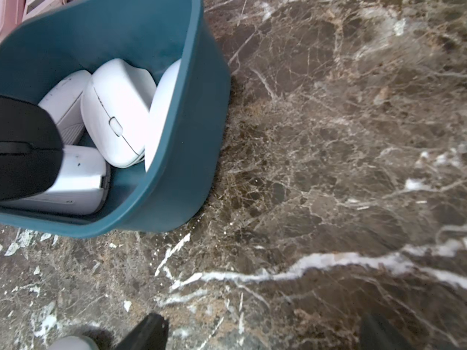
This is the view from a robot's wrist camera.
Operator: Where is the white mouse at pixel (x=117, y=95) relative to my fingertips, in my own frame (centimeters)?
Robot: Head 11.6 centimeters left, 5.9 centimeters up and 14.7 centimeters forward.
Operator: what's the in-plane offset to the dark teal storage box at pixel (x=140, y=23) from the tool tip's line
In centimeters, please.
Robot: Jog 9.7 centimeters left and 10.8 centimeters up.
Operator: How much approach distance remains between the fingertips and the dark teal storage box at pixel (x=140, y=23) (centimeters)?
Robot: 16.9 centimeters ahead.
